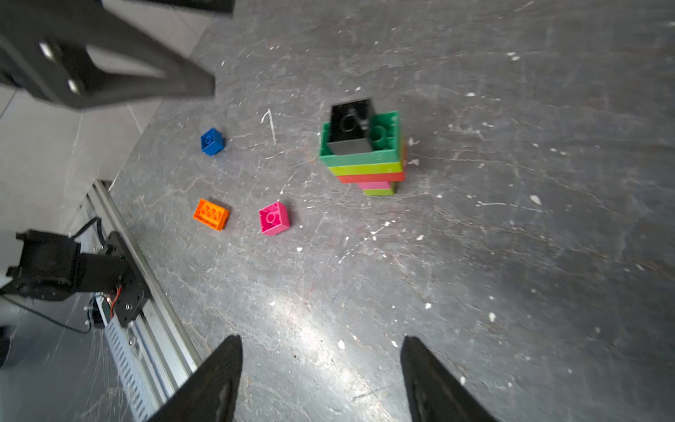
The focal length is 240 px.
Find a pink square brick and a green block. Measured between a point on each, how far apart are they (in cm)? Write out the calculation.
Pink square brick: pixel (275, 223), depth ≈ 30.7 cm
Green block: pixel (373, 192), depth ≈ 26.8 cm
Offset across the image ≈ 12.5 cm
Depth offset = 30.7 − 26.8 = 3.9 cm
Distance = √(offset across the image² + depth offset²) = √(12.5² + 3.9²) = 13.1 cm
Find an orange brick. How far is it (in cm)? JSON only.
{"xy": [212, 214], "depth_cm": 37.1}
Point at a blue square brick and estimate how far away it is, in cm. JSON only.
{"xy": [212, 138], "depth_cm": 41.0}
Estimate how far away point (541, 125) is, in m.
0.227
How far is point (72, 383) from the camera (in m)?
0.424
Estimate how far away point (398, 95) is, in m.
0.300
